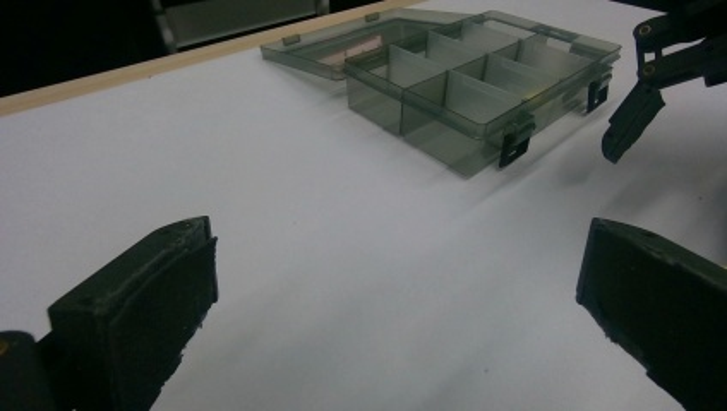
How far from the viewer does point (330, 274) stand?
19.4cm

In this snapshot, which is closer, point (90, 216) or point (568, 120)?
point (90, 216)

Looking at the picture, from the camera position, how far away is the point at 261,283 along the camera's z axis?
0.190 meters

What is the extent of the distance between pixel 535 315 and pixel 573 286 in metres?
0.030

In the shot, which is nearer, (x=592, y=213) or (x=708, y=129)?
(x=592, y=213)

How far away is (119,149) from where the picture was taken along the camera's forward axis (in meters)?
0.273

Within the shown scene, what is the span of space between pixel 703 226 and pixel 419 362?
19.6 centimetres

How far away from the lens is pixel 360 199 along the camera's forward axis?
0.770 feet

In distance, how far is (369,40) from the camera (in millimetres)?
423

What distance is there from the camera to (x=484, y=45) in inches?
13.63

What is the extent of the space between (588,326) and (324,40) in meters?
0.371

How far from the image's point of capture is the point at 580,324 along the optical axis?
0.174 m

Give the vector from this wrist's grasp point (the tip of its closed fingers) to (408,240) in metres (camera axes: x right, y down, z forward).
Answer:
(0.016, 0.012, 0.097)

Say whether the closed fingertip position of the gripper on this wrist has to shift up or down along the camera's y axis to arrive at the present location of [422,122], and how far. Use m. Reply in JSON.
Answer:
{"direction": "up", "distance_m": 0.065}

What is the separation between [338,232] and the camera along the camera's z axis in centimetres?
21.5

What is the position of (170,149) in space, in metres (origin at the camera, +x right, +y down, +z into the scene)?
(-0.142, -0.041, 0.273)

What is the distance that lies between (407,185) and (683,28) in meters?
0.172

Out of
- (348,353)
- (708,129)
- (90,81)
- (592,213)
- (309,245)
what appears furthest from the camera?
(90,81)

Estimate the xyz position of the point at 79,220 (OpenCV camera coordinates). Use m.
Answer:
(-0.171, 0.009, 0.222)

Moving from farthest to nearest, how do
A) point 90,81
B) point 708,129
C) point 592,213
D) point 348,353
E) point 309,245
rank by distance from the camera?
point 90,81 → point 708,129 → point 592,213 → point 309,245 → point 348,353

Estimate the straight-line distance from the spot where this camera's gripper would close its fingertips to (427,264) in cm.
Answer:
9.1

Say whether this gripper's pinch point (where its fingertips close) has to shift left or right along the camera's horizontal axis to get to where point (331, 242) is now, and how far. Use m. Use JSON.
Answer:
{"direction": "left", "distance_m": 0.028}

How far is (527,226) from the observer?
218 millimetres

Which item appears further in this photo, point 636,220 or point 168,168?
point 168,168

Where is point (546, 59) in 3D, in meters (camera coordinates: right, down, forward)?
(0.153, -0.123, 0.310)

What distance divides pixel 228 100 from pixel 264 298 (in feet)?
0.693

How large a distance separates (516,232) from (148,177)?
0.787ft
